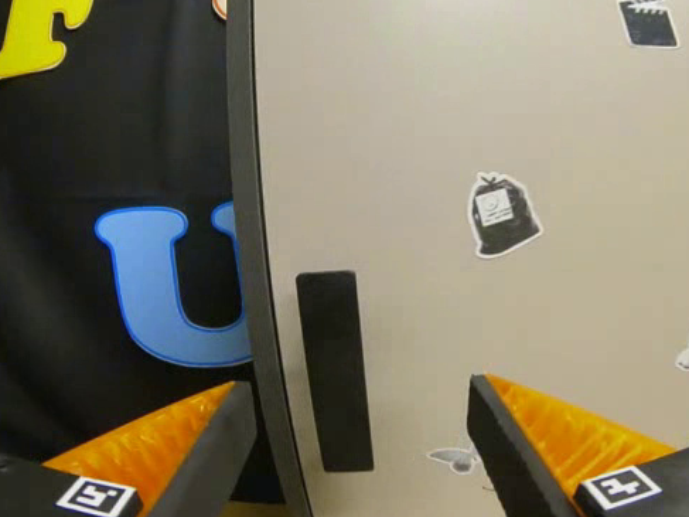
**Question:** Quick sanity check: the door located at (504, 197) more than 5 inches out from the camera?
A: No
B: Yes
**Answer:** B

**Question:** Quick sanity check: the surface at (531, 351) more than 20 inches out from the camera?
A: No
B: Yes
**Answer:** A

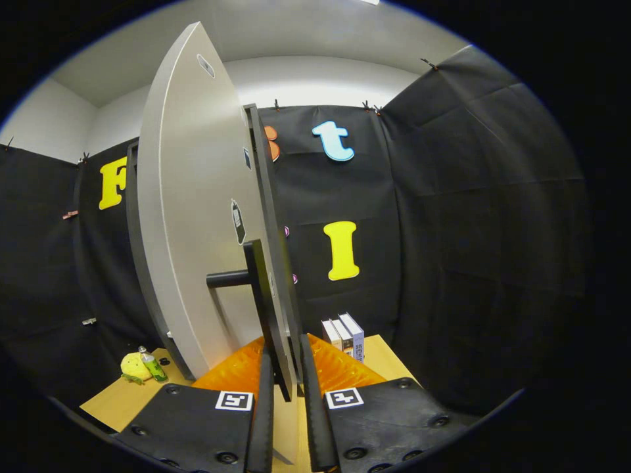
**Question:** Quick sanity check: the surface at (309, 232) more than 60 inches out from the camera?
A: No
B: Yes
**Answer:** A

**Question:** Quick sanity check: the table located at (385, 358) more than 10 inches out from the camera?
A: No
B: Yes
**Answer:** B

